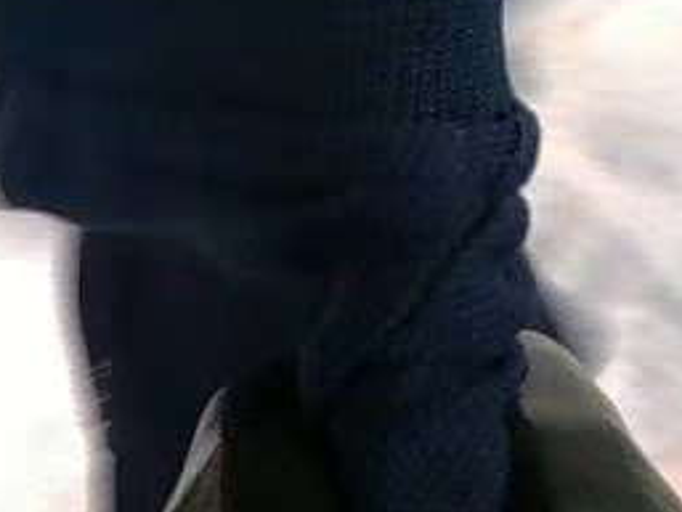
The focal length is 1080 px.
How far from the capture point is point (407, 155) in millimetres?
72

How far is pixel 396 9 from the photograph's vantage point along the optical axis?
73mm

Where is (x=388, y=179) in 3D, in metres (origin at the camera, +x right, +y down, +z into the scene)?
(0.003, -0.005, 0.072)

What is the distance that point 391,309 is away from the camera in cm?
7.0

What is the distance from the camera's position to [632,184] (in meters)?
0.768

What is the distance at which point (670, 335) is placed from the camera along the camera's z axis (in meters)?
0.820

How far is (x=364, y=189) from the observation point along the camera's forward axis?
0.073 metres

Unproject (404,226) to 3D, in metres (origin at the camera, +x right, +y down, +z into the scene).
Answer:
(0.004, -0.002, 0.071)

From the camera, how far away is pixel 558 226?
763mm

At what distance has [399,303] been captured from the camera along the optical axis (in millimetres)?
70

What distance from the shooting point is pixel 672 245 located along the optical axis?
31.26 inches

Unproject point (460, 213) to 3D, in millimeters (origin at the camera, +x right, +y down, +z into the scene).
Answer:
(7, -3, 71)
